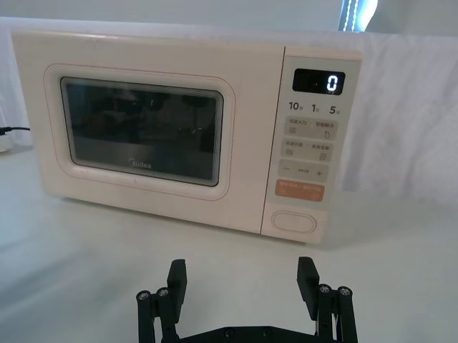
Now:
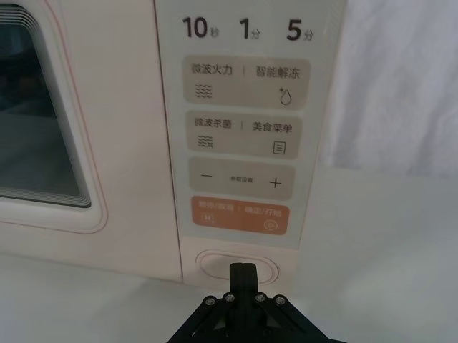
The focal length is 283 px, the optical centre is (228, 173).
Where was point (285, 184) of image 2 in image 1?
[323, 174]
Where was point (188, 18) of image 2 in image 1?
[291, 102]
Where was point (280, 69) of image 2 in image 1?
[326, 123]
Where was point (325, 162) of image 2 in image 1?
[336, 189]
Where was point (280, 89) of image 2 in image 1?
[325, 131]
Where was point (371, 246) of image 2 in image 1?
[367, 231]
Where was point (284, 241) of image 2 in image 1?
[320, 205]
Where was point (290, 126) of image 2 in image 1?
[328, 147]
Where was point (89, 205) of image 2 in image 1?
[216, 185]
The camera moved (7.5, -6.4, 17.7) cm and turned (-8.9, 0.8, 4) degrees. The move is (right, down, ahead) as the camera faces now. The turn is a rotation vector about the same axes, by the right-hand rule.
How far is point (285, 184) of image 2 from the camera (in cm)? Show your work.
Match in image 1: (323, 174)
Lens distortion: small
Without the rotation = (323, 174) rotated by (8.9, -0.8, -4) degrees = (318, 123)
Shift in y = 123 - 184 = -61 px
Pixels from centre = 123 - 173 = -50 px
Depth = (focal length * move down - pixels from centre * move ahead) / shift = (283 * (-6.4) - (-50) * 17.7) / (-61) = (-1811.2 - (-885)) / (-61) = -926.2 / (-61) = 15.2 cm
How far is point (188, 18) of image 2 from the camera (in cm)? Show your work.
Match in image 1: (291, 102)
Lens distortion: small
Without the rotation = (291, 102) rotated by (8.9, -0.8, -4) degrees = (283, 49)
Shift in x = 283 - 188 = 95 px
Pixels from centre = 283 - 228 = 55 px
Depth = (focal length * move right - pixels from centre * move ahead) / shift = (283 * 7.5 - 55 * 17.7) / 95 = (2122.5 - 973.5) / 95 = 1149 / 95 = 12.1 cm
